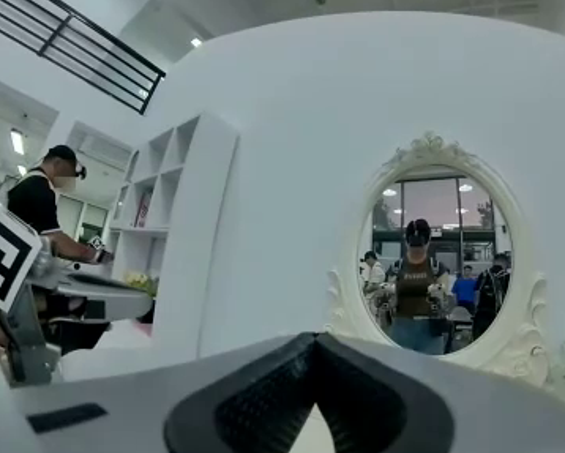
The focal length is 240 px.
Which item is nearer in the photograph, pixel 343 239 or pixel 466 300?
pixel 466 300

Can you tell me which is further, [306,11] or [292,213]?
[306,11]

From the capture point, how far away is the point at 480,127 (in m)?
0.581

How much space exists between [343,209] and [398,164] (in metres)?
0.246

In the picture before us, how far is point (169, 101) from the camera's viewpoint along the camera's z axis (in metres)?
2.441

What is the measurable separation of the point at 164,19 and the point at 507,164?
543.8cm

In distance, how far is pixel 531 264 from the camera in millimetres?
411

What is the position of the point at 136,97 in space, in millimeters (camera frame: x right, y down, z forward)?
(-2169, -1830, 2987)

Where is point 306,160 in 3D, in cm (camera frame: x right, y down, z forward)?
(10.2, -28.5, 99.4)

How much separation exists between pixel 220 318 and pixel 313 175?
0.768 meters

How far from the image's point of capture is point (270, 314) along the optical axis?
0.910 meters

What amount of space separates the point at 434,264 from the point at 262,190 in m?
0.791

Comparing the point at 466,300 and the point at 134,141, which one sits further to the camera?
the point at 134,141

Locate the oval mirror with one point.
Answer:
[431,256]

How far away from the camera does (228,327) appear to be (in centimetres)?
103.3

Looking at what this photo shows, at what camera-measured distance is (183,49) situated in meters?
3.924

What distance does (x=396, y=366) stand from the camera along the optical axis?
0.072 metres

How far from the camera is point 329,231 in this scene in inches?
33.09
